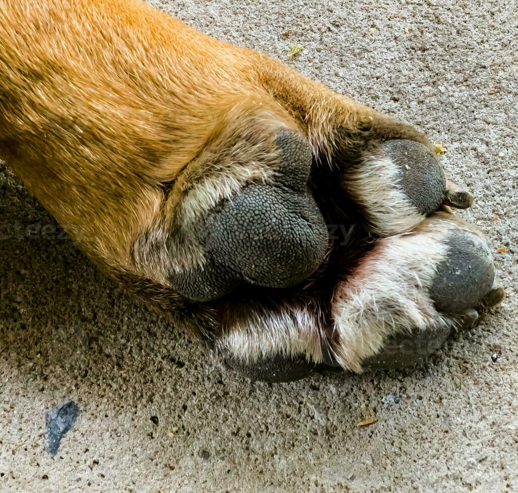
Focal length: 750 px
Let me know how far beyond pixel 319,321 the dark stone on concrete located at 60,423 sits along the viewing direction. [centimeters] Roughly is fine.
3
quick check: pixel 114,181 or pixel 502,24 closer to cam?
pixel 114,181
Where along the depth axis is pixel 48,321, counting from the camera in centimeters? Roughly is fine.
19
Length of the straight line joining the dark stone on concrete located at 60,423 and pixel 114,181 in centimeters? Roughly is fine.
7
